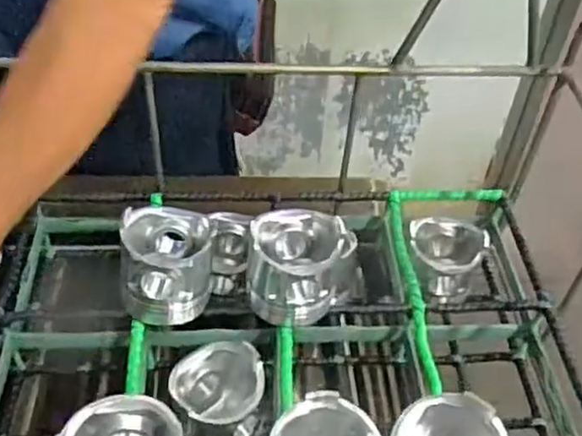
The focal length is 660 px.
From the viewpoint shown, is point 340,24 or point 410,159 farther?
point 410,159

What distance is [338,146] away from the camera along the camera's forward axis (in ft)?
4.577

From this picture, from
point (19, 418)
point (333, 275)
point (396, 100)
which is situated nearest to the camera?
point (19, 418)

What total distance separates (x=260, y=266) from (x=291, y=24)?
2.450 feet

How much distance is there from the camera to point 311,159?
4.616 ft

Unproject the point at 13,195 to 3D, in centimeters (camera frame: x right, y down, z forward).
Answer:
(-21.0, -1.7, 50.3)

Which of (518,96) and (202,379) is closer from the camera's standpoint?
(202,379)

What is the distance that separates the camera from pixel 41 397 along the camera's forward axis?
2.215 ft

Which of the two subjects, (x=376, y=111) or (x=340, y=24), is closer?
(x=340, y=24)

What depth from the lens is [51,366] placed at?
0.693m

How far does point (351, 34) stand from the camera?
4.052 ft

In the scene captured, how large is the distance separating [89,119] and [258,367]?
0.254 meters

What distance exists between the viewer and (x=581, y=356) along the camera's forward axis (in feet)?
5.580

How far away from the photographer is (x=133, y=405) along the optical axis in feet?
1.525

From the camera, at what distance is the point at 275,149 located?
1.393 metres

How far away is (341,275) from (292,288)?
14.5 cm

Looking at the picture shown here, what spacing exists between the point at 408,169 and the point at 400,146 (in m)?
0.064

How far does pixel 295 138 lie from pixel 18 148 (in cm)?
92.1

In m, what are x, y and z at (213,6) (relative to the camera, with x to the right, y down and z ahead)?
(-0.083, -0.226, 0.708)

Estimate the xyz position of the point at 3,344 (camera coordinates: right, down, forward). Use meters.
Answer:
(-0.270, 0.119, 0.628)

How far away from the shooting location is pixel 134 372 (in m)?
0.576

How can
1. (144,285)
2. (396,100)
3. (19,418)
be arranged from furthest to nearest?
1. (396,100)
2. (19,418)
3. (144,285)

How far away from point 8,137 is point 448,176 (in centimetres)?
113.8
